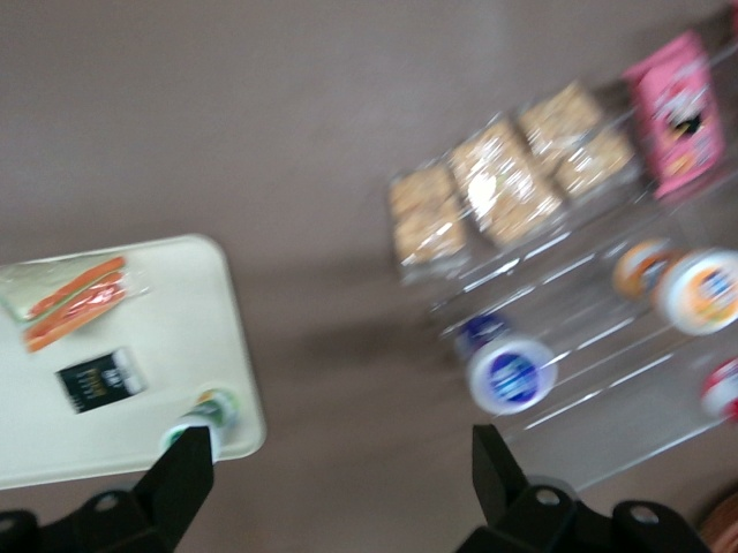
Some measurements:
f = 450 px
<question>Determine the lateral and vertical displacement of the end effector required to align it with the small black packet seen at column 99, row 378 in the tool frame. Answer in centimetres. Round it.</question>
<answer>29 cm to the left; 10 cm down</answer>
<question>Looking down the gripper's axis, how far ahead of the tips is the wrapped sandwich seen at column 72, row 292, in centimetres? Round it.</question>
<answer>around 27 cm</answer>
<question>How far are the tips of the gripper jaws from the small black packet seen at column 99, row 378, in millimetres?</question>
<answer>around 442 mm</answer>
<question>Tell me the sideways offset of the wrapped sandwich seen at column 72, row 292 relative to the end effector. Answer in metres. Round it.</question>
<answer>0.28 m to the left</answer>
